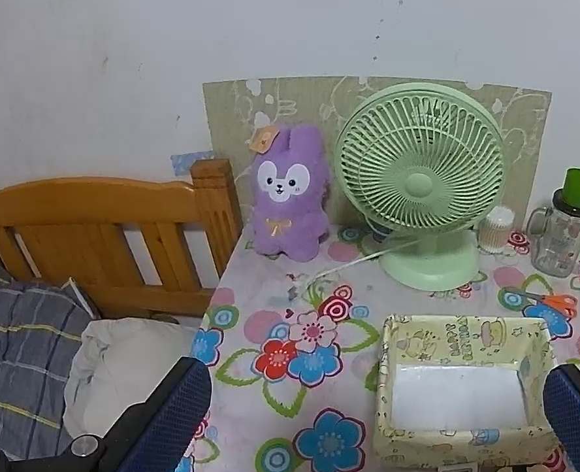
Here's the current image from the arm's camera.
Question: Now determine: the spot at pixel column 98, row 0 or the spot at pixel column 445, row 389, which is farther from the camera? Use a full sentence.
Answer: Depth comparison of the spot at pixel column 98, row 0 and the spot at pixel column 445, row 389: the farther is the spot at pixel column 98, row 0.

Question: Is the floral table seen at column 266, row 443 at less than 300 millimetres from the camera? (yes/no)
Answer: No

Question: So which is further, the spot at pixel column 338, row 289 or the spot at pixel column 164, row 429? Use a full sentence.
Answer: Between the spot at pixel column 338, row 289 and the spot at pixel column 164, row 429, the more distant from the lens is the spot at pixel column 338, row 289.

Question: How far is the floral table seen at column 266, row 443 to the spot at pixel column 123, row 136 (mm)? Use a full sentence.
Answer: The distance of the floral table seen at column 266, row 443 from the spot at pixel column 123, row 136 is about 617 millimetres.

